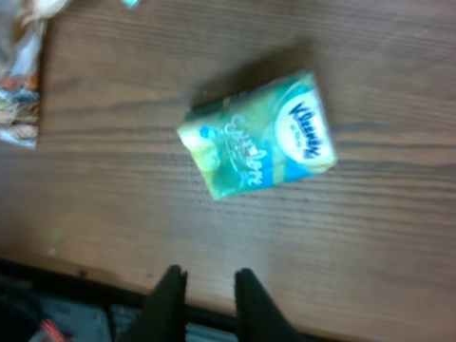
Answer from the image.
Planning a pinch grasp on the tissue pack: how wide is it? (in cm)
About 7.1 cm.

